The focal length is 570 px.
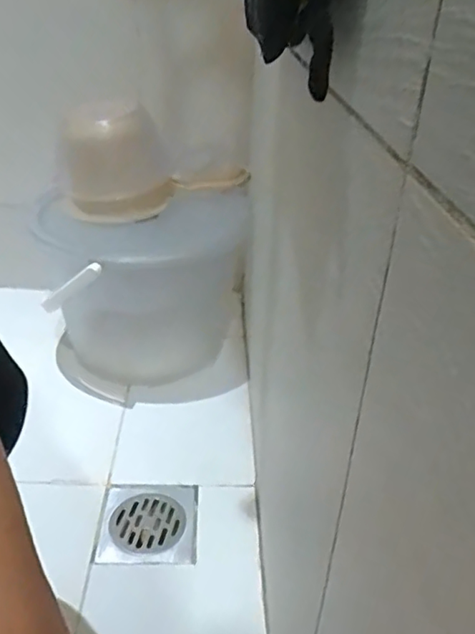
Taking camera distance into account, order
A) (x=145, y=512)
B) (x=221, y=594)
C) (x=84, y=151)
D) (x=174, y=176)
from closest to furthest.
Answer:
(x=221, y=594) < (x=145, y=512) < (x=84, y=151) < (x=174, y=176)

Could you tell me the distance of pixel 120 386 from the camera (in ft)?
2.642

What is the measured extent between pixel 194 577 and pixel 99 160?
1.656 ft

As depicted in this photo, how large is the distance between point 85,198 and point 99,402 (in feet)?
0.902

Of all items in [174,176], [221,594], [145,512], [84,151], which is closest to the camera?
[221,594]

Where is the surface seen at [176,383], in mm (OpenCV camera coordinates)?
(-85, 92, 791)

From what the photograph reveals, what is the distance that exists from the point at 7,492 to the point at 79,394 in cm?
60.1

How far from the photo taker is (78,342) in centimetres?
83.6

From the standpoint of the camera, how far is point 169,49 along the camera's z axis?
789 millimetres

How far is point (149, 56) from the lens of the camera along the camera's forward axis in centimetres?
80.6

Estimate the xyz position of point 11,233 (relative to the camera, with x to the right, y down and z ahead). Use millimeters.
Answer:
(-348, -127, 864)

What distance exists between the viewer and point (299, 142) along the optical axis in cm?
41.2

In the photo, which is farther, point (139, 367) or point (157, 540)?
point (139, 367)

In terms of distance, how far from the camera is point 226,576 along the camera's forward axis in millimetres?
565

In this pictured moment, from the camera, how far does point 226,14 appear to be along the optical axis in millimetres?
717

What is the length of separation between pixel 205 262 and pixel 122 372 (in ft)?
0.737

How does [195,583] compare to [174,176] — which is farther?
[174,176]

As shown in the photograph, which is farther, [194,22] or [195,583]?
[194,22]

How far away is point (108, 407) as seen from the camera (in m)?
0.770

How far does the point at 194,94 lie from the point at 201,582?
0.618m

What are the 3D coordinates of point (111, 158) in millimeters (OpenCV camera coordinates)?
(-163, -204, 732)

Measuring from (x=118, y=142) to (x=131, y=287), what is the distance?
188 millimetres

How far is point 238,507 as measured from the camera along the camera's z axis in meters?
0.634
